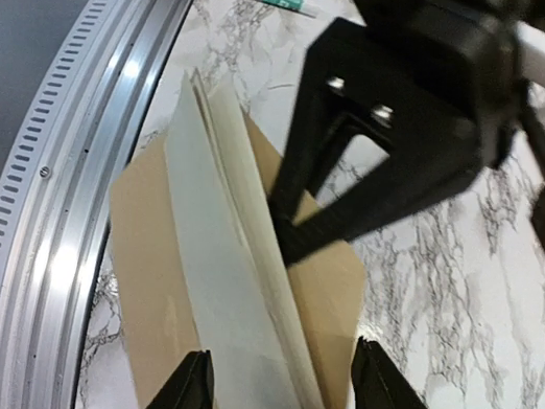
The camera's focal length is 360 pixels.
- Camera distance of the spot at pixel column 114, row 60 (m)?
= 0.335
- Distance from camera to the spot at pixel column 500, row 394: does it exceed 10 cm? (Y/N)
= Y
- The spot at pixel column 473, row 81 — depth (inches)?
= 2.8
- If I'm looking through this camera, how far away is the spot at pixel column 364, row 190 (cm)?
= 10.6
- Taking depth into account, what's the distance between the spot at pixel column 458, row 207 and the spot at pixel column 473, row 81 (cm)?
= 32.5
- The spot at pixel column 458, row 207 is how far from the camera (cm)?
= 35.4
